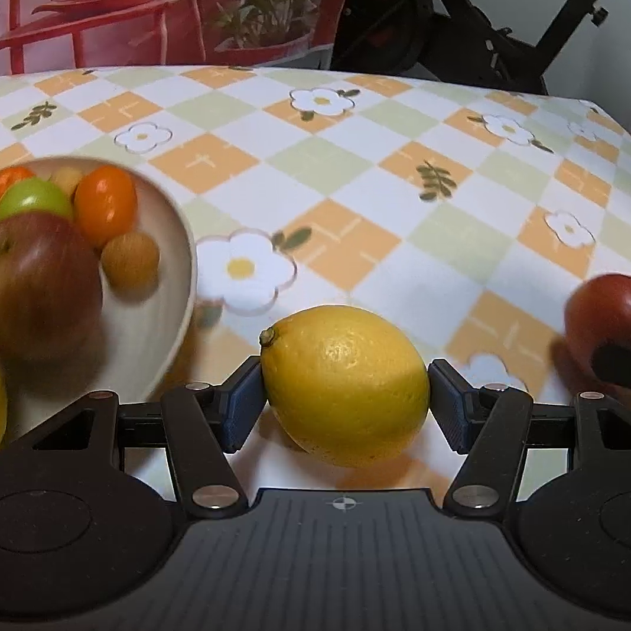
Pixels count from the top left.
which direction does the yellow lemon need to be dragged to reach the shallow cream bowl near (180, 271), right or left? Left.
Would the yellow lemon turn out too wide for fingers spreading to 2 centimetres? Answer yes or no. Yes.
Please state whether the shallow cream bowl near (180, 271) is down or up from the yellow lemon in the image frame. Up.
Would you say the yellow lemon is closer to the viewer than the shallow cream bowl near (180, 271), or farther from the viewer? Closer.
